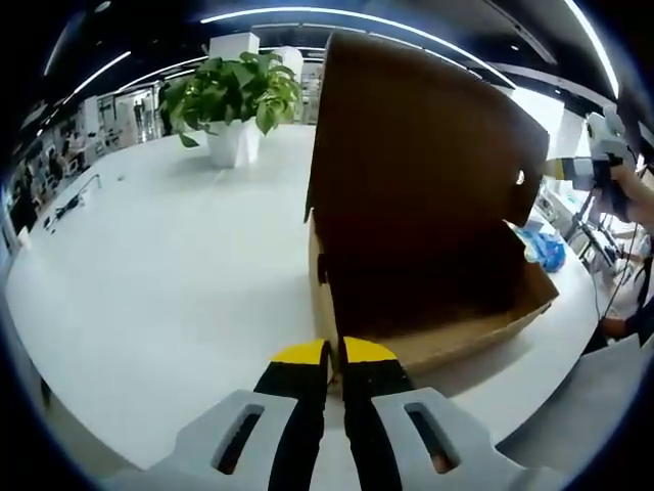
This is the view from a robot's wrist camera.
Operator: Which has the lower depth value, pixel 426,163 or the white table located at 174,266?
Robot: Pixel 426,163
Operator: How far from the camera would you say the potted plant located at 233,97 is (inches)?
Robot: About 13 in
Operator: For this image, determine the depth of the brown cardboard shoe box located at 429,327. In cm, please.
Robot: About 20 cm
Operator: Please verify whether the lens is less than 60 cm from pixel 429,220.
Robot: Yes
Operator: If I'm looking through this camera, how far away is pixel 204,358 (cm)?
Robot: About 16 cm
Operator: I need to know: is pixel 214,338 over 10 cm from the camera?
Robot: Yes
